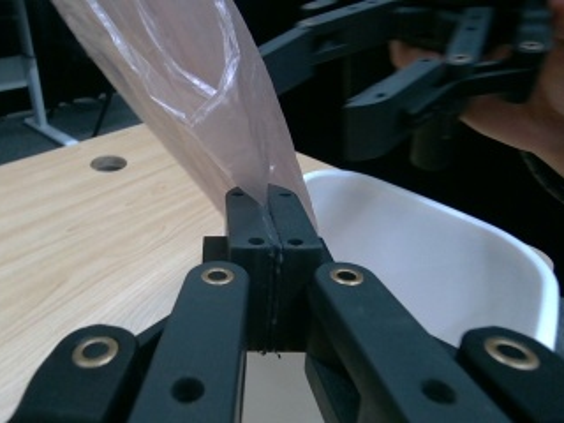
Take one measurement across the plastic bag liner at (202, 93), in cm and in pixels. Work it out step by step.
Real span ~ 4.2 cm
Endpoints: (153, 133), (257, 51)
Span in pixels = sqrt((257 - 153)**2 + (133 - 51)**2) = 132 px
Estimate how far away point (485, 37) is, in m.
0.15
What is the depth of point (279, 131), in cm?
13.5
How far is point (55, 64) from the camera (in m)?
2.21
